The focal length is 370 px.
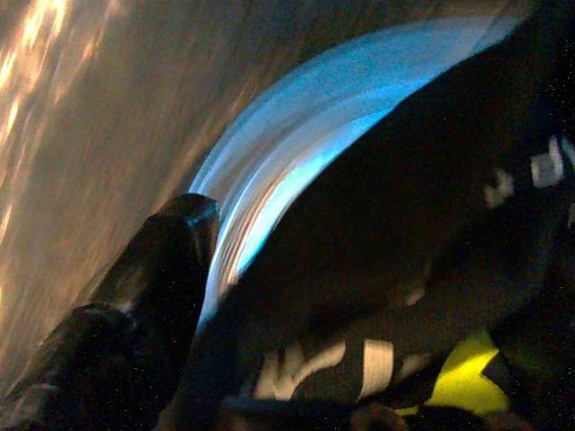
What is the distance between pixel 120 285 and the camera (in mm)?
62

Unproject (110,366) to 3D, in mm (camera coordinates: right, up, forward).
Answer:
(-28, -24, 57)

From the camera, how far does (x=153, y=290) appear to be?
0.063m

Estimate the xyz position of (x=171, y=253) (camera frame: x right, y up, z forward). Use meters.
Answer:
(-0.022, -0.008, 0.070)

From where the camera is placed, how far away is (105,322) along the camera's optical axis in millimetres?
57

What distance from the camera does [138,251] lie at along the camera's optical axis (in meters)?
0.067

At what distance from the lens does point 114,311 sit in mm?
59

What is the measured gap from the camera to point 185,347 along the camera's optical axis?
0.072 m

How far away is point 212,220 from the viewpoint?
0.305 feet

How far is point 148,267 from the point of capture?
65 mm

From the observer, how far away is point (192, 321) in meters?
0.077
